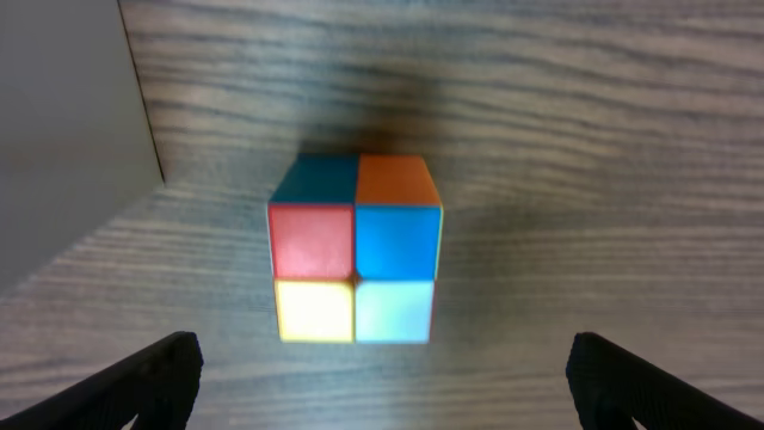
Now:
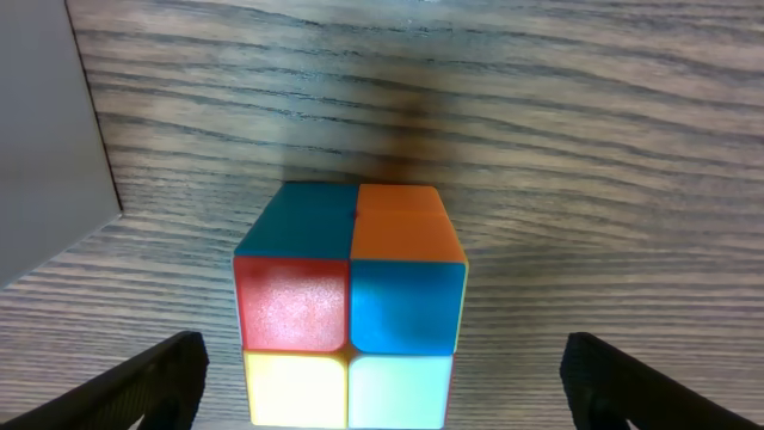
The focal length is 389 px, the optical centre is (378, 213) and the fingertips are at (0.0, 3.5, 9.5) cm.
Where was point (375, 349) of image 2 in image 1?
[374, 275]
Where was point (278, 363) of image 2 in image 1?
[301, 288]
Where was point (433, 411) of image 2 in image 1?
[420, 325]
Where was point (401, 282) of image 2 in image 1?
[393, 222]
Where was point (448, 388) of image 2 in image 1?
[431, 309]
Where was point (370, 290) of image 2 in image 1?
[370, 230]
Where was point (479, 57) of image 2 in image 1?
[456, 50]
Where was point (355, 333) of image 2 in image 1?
[359, 263]
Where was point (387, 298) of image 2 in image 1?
[383, 235]
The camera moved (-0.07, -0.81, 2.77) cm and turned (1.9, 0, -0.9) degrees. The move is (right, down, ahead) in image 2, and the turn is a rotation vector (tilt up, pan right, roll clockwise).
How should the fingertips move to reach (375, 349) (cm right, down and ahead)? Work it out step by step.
In image 1: (374, 275)
Lens distortion: small
Without the rotation = (374, 275) rotated by (-1.9, 0, 0.9) degrees = (373, 288)
Parallax in y = 288 - 349 = -61 px
Pixels from centre = 288 - 213 = 75 px
Depth = (focal length * move down - pixels from centre * move ahead) / parallax = (389 * (-0.81) - 75 * 2.77) / (-61) = (-315.09 - 207.75) / (-61) = -522.84 / (-61) = 8.6 cm
Right of the camera = (x - centre x) * depth / focal length = (375 - 378) * 8.6 / 389 = -0.1 cm
Down from the camera = (y - centre y) * depth / focal length = (349 - 213) * 8.6 / 389 = 3.0 cm
Offset = (right, down, depth) - fingertips = (-0.1, 3.0, 8.6) - (0.0, 3.5, 9.5) = (-0.1, -0.5, -0.9) cm
Would the fingertips close on that exact spot? yes
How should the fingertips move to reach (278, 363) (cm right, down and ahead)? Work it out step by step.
In image 1: (301, 288)
Lens distortion: small
Without the rotation = (301, 288) rotated by (-1.9, 0, 0.9) degrees = (299, 300)
Parallax in y = 300 - 363 = -63 px
Pixels from centre = 300 - 213 = 87 px
Depth = (focal length * move down - pixels from centre * move ahead) / parallax = (389 * (-0.81) - 87 * 2.77) / (-63) = (-315.09 - 240.99) / (-63) = -556.08 / (-63) = 8.8 cm
Right of the camera = (x - centre x) * depth / focal length = (278 - 378) * 8.8 / 389 = -2.3 cm
Down from the camera = (y - centre y) * depth / focal length = (363 - 213) * 8.8 / 389 = 3.4 cm
Offset = (right, down, depth) - fingertips = (-2.3, 3.4, 8.8) - (0.0, 3.5, 9.5) = (-2.3, -0.1, -0.7) cm
Would the fingertips close on that exact spot? maybe
